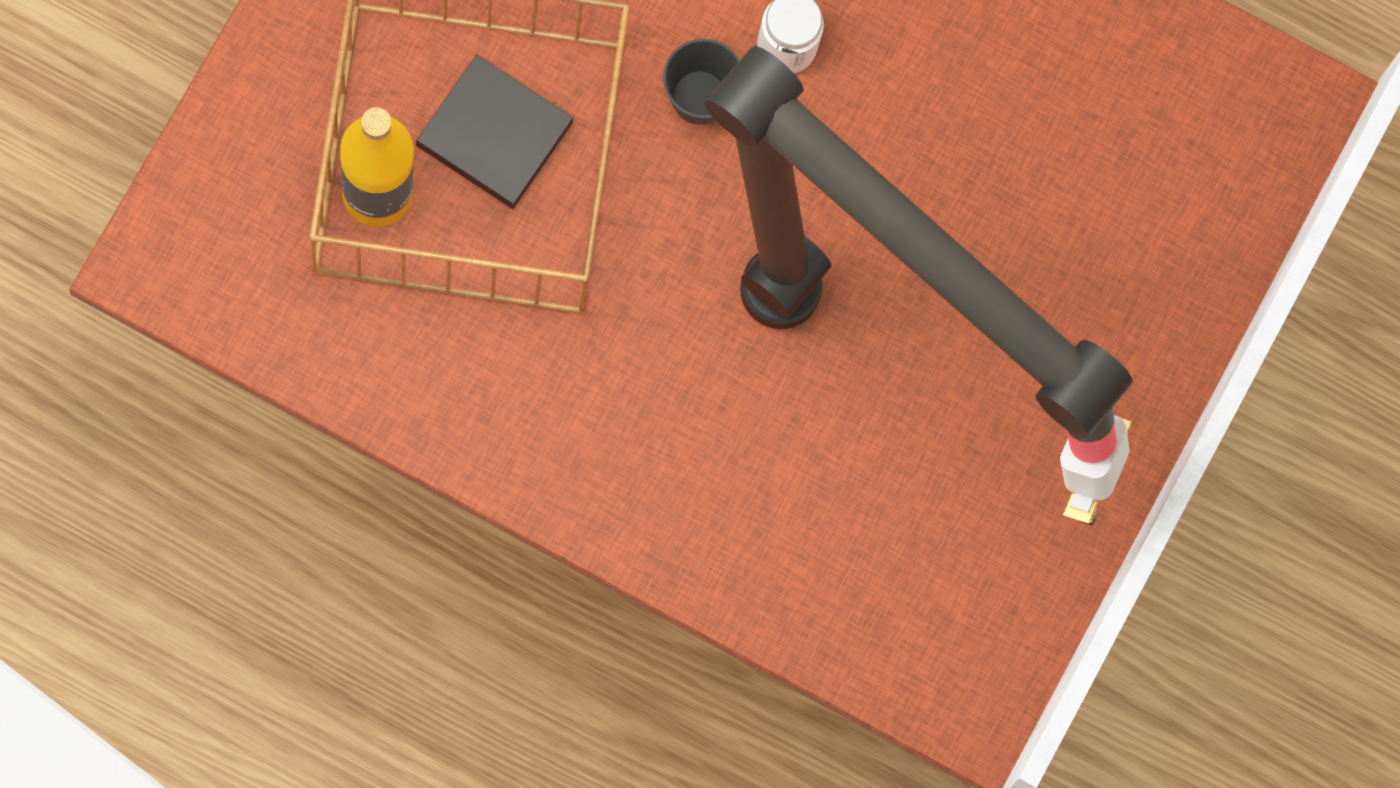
The jar seen at <792, 32> is at a depth of 5.5 m.
From the lens, the box seen at <494, 131> is about 5.5 m away.
Along the camera's viewing axis, point <1224, 41> is 5.6 m out.
The distance from the camera to point <551, 103> is 5.5 m.
The cup seen at <696, 76> sits 5.5 m from the camera.
